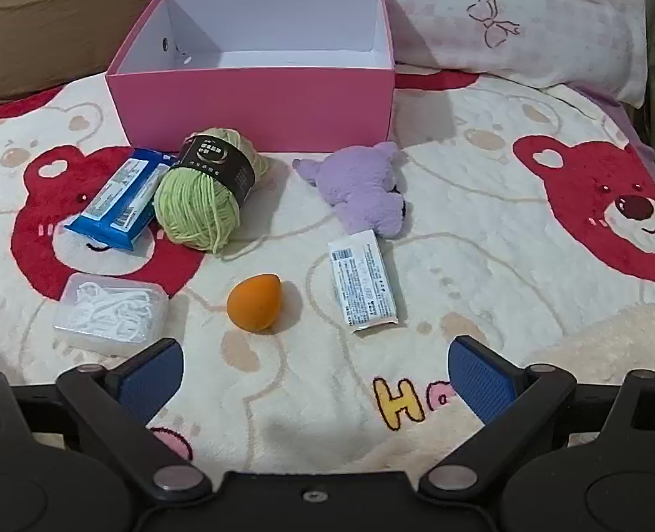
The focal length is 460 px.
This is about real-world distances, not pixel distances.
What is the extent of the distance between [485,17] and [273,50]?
290 mm

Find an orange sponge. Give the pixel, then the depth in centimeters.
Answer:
(254, 301), 35.1 centimeters

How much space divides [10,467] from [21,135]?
0.61m

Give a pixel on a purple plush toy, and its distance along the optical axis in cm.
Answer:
[360, 187], 42.0 cm

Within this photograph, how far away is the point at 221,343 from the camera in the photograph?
360 mm

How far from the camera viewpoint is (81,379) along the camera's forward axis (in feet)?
0.28

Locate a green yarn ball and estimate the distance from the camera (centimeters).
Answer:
(204,195), 37.5 centimeters

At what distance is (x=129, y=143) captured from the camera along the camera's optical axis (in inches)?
18.57

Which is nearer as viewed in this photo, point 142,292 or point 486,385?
point 486,385

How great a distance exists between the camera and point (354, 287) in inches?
14.50

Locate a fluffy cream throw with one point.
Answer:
[647,359]

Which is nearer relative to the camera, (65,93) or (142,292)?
(142,292)

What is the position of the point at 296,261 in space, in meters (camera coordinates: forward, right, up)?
(0.409, -0.027, 0.004)

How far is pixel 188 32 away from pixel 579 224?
21.24 inches

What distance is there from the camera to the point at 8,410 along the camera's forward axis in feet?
0.22

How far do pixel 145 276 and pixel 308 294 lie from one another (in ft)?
0.49

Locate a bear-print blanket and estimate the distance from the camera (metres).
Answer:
(534, 243), 0.413 metres

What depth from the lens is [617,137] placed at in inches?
19.49

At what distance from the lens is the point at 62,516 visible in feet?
0.15

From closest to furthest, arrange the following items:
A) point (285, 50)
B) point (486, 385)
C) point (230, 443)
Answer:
point (486, 385) → point (230, 443) → point (285, 50)

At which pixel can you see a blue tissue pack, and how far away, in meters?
(122, 200), 0.421 meters

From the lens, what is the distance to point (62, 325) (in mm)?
336

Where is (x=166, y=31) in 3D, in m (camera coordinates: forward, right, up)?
(0.527, -0.211, 0.305)
